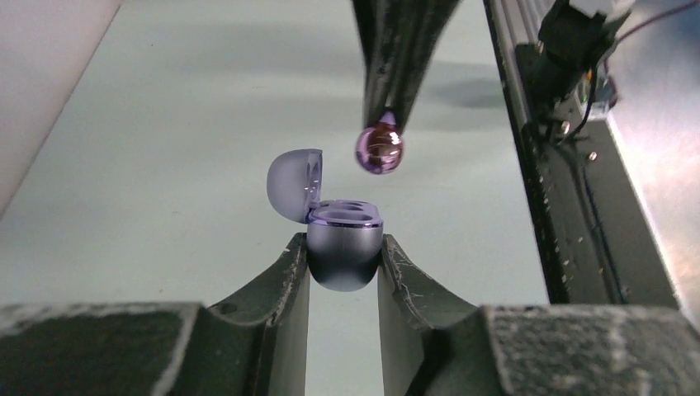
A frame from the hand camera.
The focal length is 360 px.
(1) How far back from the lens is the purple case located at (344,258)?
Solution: 118 mm
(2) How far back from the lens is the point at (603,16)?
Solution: 405 mm
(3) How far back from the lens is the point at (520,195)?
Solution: 470 mm
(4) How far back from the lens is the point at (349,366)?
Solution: 363 mm
